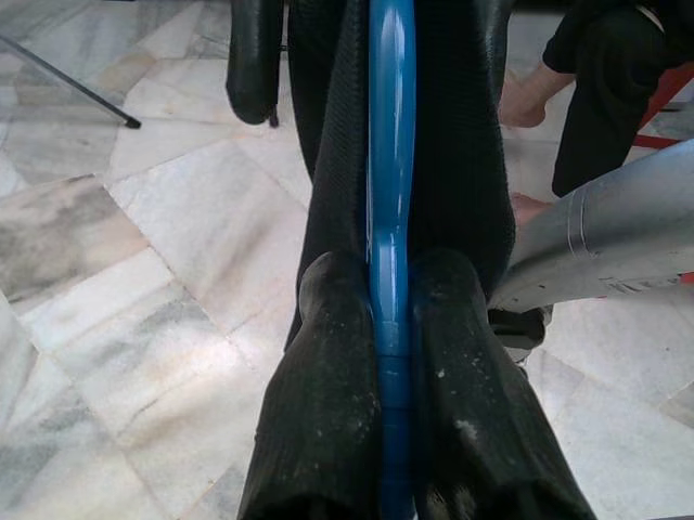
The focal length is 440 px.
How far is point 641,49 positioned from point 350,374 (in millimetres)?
771

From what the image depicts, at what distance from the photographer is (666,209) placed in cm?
29.4

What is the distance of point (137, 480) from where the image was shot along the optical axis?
0.75m

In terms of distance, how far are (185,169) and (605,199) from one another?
96.4 cm

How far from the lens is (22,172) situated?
42.61 inches

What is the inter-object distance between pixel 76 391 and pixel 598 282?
2.932ft

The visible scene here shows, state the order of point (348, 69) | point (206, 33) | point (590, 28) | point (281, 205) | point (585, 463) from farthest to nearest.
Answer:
point (206, 33)
point (281, 205)
point (585, 463)
point (590, 28)
point (348, 69)

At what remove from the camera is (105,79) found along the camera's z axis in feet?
4.01

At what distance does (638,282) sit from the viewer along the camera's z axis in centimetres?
34.8

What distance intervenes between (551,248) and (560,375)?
0.56 metres

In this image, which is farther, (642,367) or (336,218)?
(642,367)

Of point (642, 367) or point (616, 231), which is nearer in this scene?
point (616, 231)

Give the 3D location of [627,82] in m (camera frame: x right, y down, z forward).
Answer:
(0.424, -0.273, 0.654)

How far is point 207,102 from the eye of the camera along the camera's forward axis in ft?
3.82

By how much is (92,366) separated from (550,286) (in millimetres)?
839

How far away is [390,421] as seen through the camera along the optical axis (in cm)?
7.2

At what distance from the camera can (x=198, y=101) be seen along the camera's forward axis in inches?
45.97

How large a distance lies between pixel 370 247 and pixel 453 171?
0.03 m

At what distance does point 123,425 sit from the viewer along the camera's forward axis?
79.1 centimetres

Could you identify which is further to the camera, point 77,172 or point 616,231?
point 77,172

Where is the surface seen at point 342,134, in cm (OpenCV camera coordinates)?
(-0.1, -3.0, 10.4)

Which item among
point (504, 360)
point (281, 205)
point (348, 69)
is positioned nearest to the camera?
point (504, 360)

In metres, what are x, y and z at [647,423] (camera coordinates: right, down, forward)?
(0.556, 0.299, 0.799)
